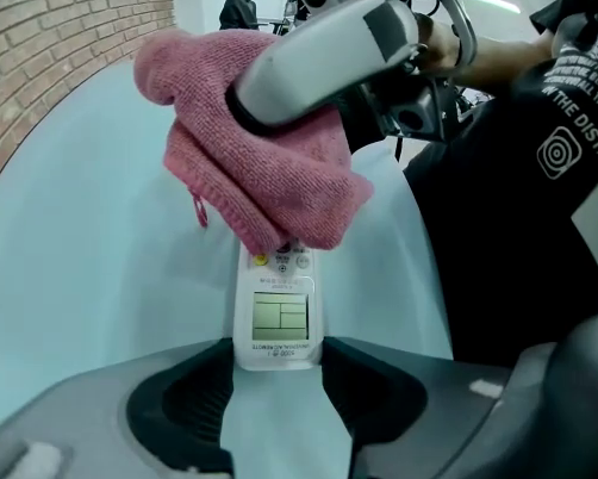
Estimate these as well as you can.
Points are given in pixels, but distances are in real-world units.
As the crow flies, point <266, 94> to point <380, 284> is 0.139 m.
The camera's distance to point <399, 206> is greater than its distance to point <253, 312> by 0.107 m.
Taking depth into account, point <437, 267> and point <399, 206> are 0.072 m apart.
